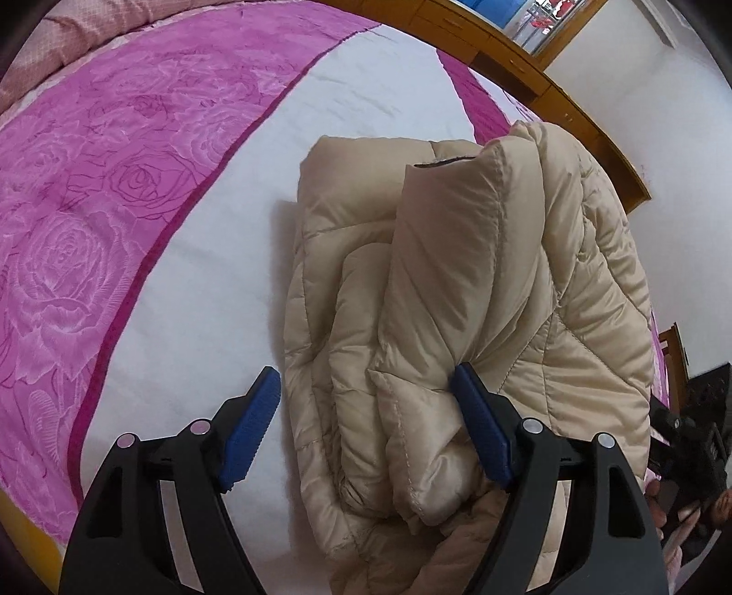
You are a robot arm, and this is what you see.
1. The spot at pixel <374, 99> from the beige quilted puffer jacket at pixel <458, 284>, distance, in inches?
13.3 inches or so.
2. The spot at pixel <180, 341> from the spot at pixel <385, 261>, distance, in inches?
4.1 inches or so.
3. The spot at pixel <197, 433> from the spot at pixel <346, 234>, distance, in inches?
4.1 inches or so.
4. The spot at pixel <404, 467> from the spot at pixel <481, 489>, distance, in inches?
1.2 inches or so.
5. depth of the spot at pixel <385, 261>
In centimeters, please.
I'd say 11.9 centimeters.
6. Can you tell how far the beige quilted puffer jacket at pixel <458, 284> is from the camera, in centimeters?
I'd say 9.6 centimeters.
